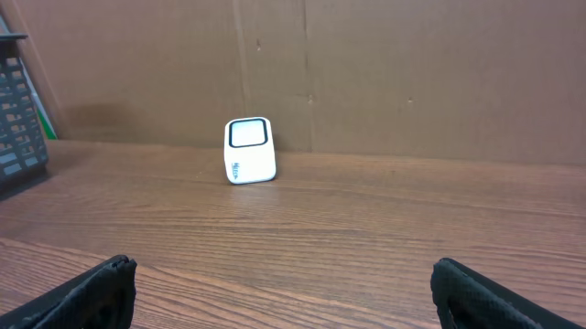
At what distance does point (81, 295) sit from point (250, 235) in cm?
34.4

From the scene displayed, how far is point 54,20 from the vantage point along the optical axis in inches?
28.63

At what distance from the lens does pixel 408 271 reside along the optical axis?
32.9cm

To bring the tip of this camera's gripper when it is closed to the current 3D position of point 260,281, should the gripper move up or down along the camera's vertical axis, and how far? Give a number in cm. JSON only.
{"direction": "down", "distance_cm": 9.8}

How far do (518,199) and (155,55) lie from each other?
2.494 feet

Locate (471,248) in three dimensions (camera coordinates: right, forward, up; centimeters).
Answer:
(21.8, 35.6, -10.3)

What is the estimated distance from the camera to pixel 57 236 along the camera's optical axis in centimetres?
43.9

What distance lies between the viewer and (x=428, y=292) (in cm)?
30.2

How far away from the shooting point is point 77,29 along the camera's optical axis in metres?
0.717

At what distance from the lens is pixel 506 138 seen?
1.747 feet

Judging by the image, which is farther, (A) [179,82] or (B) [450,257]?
(A) [179,82]

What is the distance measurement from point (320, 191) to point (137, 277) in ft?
0.957

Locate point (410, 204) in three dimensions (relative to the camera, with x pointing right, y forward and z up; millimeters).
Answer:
(182, 449, -63)

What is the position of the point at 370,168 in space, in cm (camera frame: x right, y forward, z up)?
(15.2, 56.4, -1.0)

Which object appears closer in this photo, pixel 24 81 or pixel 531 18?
pixel 531 18

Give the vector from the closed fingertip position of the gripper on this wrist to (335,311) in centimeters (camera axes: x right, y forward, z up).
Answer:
(4.5, 19.7, -11.1)

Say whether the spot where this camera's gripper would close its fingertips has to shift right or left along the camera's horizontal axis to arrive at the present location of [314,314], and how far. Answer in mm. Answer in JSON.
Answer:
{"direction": "right", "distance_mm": 24}

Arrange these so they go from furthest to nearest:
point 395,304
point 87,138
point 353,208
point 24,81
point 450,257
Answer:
point 87,138 > point 24,81 > point 353,208 > point 450,257 > point 395,304

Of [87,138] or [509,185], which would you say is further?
[87,138]

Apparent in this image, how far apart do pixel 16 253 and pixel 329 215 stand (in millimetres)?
439

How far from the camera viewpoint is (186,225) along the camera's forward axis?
44.2 centimetres

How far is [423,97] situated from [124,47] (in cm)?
67.5

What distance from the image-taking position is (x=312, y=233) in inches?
15.85

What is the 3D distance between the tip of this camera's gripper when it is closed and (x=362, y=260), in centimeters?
28.1

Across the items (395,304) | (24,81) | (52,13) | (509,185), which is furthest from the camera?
(52,13)

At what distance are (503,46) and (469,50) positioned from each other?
0.157ft

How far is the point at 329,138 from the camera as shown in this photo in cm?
63.7
